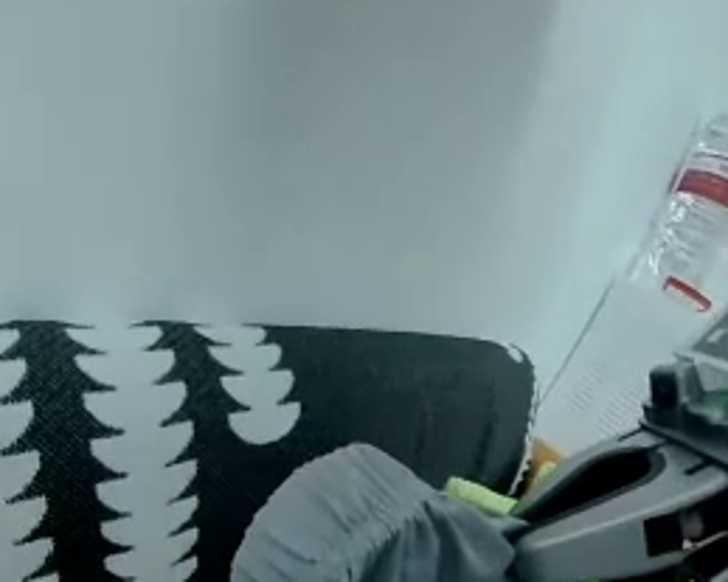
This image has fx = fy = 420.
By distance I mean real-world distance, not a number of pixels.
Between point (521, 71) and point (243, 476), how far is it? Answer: roughly 43.7 centimetres
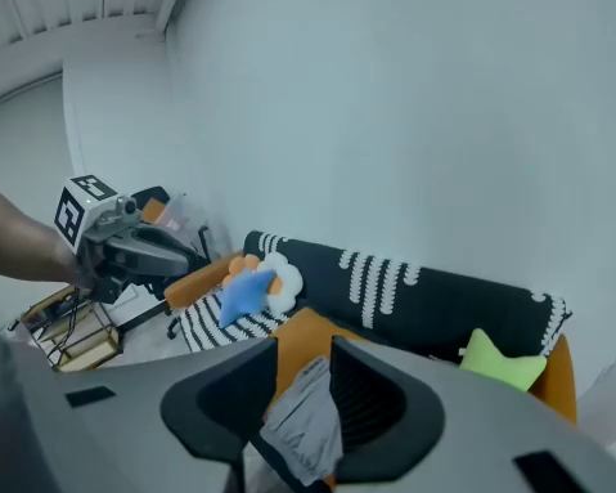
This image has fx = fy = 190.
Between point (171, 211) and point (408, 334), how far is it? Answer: roughly 162.8 centimetres
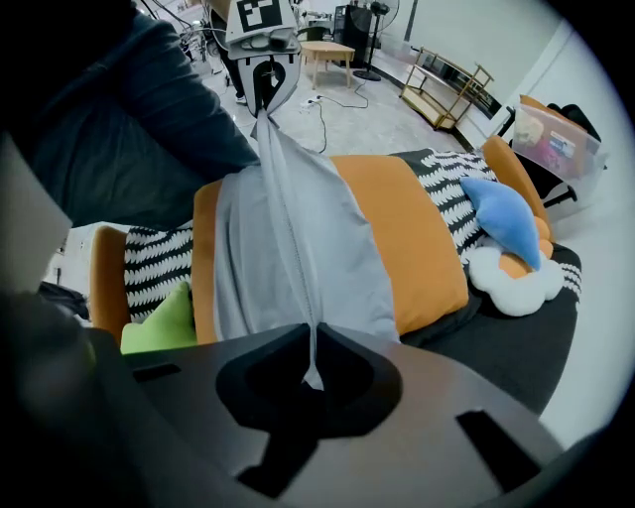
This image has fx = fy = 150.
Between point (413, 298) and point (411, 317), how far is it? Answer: roughly 2.9 centimetres
